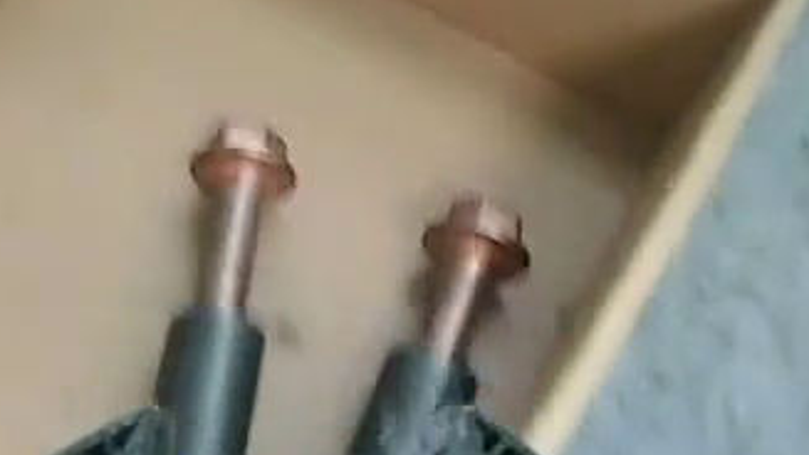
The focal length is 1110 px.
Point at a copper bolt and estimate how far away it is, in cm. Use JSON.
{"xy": [241, 171], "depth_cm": 20.7}
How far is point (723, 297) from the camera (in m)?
0.219
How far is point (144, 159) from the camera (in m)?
0.223
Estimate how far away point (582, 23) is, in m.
0.224
